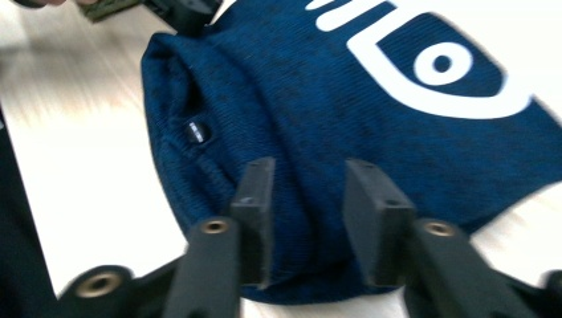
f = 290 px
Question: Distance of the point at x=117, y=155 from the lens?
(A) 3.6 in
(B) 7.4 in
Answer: (B)

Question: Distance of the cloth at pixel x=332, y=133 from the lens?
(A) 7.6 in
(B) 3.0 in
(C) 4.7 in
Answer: (C)

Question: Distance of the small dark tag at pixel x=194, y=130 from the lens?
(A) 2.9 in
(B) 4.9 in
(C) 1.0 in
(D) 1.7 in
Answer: (B)

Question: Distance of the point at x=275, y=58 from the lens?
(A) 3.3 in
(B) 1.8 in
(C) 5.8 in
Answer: (C)

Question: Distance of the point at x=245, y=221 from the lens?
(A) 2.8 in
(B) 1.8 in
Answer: (A)

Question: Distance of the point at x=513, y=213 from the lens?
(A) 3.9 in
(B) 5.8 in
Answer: (B)

